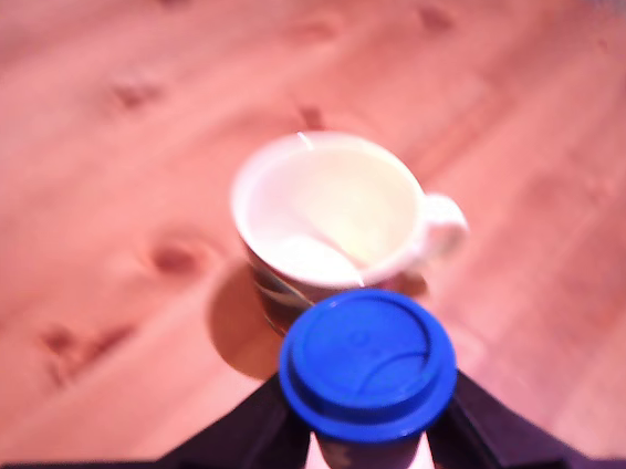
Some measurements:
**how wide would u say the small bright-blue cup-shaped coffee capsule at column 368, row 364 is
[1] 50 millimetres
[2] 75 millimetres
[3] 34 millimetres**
[3] 34 millimetres

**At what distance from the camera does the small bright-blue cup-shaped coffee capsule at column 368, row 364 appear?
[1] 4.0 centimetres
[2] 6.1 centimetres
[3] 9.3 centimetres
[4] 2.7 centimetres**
[3] 9.3 centimetres

